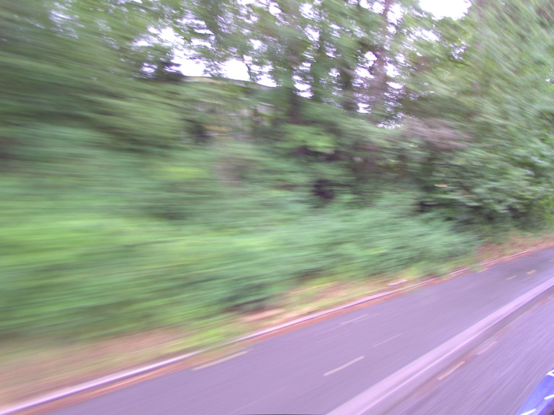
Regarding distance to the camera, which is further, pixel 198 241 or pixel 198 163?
pixel 198 163

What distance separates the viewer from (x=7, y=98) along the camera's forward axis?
168 inches

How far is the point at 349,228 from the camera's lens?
18.0 ft

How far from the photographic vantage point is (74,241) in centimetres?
305

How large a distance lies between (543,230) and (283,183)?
10843 millimetres

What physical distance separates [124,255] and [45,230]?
1.08m

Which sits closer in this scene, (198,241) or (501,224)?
(198,241)

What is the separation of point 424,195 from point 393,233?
11.9ft

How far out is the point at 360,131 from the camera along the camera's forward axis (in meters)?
8.75

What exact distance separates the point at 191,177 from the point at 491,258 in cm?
712

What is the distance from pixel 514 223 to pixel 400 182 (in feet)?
20.4

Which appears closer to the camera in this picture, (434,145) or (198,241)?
(198,241)

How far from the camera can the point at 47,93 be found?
4.53 meters

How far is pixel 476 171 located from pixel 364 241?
13.8ft

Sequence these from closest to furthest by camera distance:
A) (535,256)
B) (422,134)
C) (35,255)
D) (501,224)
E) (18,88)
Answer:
1. (35,255)
2. (18,88)
3. (422,134)
4. (535,256)
5. (501,224)

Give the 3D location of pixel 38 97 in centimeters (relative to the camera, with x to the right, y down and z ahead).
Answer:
(-306, -136, 445)

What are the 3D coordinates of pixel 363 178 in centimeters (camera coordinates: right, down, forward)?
(239, -77, 941)

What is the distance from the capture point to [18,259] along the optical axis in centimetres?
290

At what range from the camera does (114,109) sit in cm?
448

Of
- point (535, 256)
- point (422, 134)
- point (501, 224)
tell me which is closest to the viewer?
point (422, 134)

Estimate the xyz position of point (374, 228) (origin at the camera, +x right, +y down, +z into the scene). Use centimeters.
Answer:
(182, 38, 635)

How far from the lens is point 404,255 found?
19.7ft

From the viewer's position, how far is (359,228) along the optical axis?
5812mm
